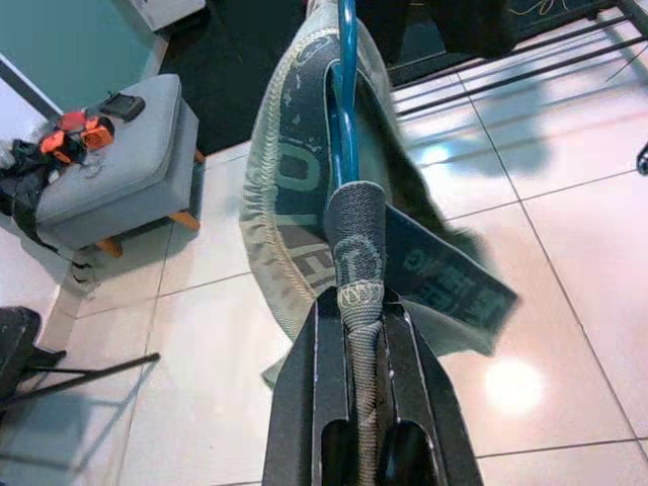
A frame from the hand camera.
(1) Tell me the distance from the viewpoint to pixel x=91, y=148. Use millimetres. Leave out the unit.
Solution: 1138
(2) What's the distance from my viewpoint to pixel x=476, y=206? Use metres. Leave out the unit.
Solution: 1.045
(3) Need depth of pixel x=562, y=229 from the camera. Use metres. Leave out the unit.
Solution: 0.946
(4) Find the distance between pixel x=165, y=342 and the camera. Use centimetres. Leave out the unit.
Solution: 111.1
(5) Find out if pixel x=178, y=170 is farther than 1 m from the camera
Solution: yes
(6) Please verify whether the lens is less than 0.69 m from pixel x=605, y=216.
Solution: no
